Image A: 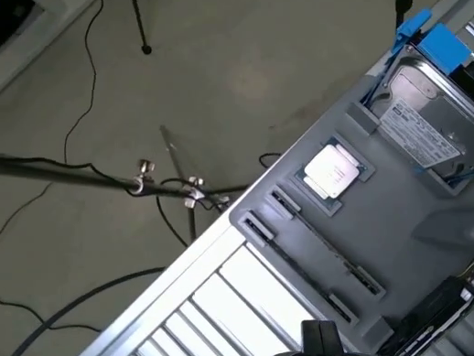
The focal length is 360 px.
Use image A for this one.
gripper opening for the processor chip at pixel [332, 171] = 4.4cm
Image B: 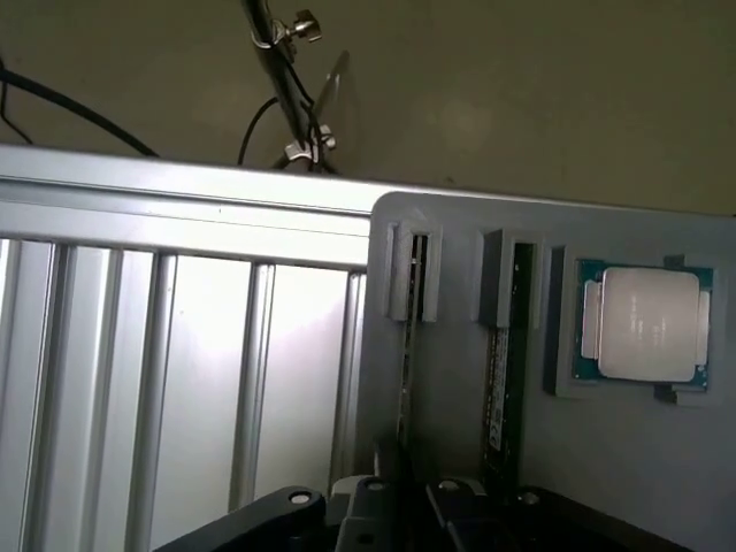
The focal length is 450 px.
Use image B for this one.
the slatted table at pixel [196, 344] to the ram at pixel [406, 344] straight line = 8.5cm
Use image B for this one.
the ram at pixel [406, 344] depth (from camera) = 17.3cm
